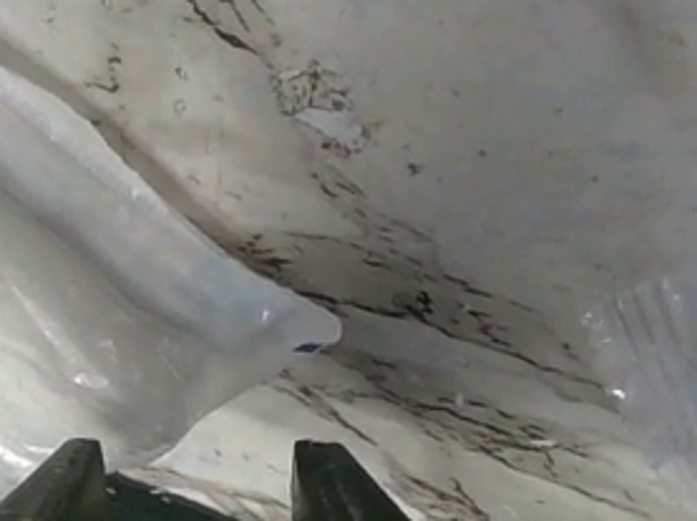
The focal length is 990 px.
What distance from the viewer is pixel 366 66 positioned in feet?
0.356

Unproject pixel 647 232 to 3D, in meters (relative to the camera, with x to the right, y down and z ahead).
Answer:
(0.033, -0.003, 0.114)

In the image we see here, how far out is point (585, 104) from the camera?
10.4 cm

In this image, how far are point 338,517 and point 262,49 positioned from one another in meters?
0.052

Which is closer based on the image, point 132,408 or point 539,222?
point 539,222

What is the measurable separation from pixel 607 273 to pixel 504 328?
18mm

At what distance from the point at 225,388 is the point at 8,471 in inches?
1.77

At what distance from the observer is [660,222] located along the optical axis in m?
0.113

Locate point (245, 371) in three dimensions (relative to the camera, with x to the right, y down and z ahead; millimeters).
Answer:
(-16, 18, 155)

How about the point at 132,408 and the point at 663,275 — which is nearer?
the point at 663,275

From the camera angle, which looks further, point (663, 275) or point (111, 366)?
point (111, 366)

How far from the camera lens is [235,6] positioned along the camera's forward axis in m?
0.107

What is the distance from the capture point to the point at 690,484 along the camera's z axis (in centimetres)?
14.4

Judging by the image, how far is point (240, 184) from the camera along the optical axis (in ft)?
0.418

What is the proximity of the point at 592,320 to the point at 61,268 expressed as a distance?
0.243ft

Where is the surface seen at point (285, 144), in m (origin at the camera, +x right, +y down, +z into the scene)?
(-0.008, -0.014, 0.120)

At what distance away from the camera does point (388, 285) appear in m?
0.133

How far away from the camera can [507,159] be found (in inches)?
4.42

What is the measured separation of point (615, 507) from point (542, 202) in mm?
64

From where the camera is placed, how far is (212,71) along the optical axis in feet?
0.377

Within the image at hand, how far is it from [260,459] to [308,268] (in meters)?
0.057
